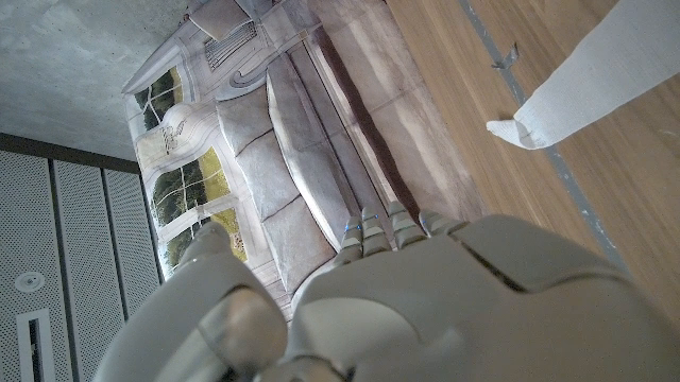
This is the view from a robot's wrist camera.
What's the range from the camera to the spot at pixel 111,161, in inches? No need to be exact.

I'd say 53 inches.

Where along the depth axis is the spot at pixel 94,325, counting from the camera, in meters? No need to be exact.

It's 1.00 meters away.

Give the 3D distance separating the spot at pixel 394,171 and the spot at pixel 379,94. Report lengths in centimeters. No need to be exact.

About 19 centimeters.

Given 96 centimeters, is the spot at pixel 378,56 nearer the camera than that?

yes

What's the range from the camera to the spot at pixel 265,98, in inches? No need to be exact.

27 inches from the camera.

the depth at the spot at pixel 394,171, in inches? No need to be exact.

It's roughly 22 inches from the lens.

